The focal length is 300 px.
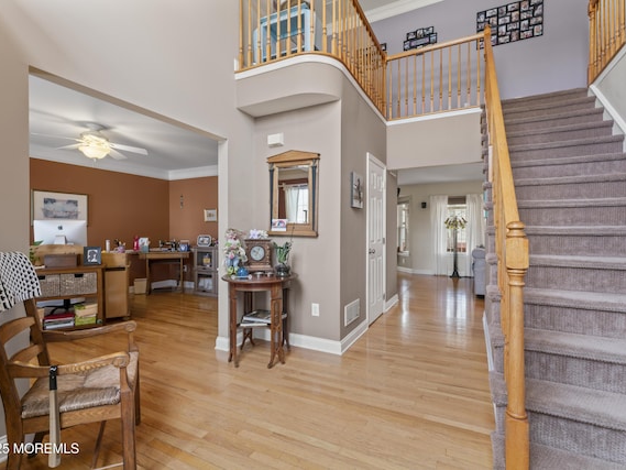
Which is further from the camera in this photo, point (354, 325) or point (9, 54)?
point (354, 325)

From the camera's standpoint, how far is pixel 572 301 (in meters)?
1.54

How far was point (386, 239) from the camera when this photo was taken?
14.1 feet

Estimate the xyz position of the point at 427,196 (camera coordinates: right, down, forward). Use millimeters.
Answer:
(3054, -1022, 7880)

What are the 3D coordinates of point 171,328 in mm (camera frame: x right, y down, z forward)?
(-1737, 1150, 3729)

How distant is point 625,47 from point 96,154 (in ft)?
18.2

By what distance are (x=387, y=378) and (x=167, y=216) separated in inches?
247

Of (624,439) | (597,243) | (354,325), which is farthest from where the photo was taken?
(354,325)

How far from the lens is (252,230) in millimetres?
2960

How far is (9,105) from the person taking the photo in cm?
159

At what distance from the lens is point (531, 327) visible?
5.35ft

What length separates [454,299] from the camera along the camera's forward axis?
4.95 metres

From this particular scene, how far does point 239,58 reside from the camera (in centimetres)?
302

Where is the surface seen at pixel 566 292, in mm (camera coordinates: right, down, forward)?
(1494, 338, 1723)

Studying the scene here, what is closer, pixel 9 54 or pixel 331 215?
pixel 9 54

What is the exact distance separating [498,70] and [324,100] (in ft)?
11.8

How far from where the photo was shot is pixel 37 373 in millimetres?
1255

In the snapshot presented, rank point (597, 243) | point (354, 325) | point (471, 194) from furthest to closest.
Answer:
point (471, 194) > point (354, 325) > point (597, 243)

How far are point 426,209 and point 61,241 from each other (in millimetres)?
7559

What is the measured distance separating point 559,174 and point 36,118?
18.8ft

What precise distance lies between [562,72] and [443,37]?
1.85 m

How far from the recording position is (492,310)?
157cm

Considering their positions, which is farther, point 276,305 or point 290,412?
point 276,305
